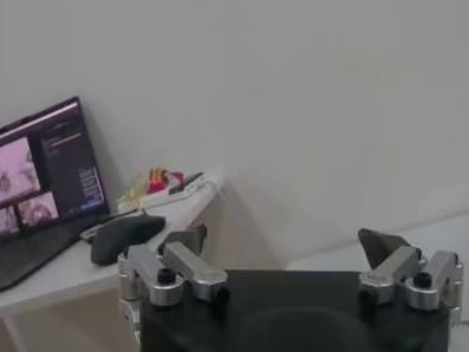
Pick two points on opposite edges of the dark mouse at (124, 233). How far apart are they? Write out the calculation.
Physical size ≈ 9.0 cm
Edge pixels: (91, 255), (151, 216)
Size in pixels = √((151 − 91)² + (255 − 216)²) = 72 px
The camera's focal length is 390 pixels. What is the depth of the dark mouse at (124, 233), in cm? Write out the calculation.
Depth = focal length × physical size ÷ size in pixels = 390 × 9.0 ÷ 72 = 48.8 cm
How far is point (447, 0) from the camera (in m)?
0.627
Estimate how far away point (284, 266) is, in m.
0.773
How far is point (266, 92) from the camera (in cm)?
71.4
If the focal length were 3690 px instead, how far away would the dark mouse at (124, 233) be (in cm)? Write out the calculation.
Depth = focal length × physical size ÷ size in pixels = 3690 × 9.0 ÷ 72 = 461.2 cm
